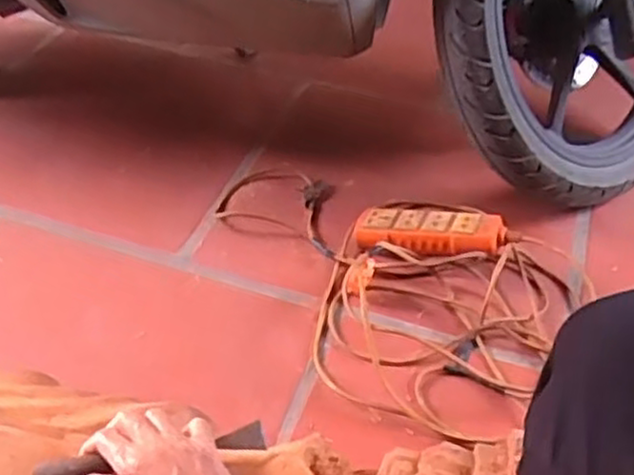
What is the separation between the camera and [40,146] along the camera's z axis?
111.0cm

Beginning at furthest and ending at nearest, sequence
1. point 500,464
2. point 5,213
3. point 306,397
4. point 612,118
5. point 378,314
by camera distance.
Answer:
1. point 612,118
2. point 5,213
3. point 378,314
4. point 306,397
5. point 500,464

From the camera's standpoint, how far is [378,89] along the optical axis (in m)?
1.313

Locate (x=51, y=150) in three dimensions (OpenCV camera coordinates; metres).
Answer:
(-0.405, -0.132, 1.101)

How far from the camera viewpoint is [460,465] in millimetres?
567

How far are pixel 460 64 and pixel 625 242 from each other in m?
0.365

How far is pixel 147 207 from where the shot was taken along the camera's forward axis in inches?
42.59

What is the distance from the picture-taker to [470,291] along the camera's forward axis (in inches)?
37.45

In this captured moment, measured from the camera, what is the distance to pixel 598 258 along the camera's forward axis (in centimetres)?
97.6

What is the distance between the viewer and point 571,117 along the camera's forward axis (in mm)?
1247

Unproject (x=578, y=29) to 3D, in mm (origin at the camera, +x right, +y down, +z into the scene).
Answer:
(366, -292, 1017)

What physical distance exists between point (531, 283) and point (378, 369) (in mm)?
278

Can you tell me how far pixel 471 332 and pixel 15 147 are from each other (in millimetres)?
736

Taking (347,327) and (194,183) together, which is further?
(194,183)

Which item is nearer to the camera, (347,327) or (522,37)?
(347,327)

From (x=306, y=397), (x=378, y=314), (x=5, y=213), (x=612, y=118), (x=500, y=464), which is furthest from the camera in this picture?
(x=612, y=118)

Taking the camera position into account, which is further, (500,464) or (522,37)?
(522,37)

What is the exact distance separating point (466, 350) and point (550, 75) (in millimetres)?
442

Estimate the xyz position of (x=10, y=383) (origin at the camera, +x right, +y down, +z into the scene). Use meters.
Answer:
(-0.273, 0.130, 0.636)

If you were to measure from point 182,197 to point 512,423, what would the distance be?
580 millimetres

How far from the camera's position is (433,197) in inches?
42.74

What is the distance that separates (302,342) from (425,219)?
0.232 m

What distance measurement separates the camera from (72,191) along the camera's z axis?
3.506 feet
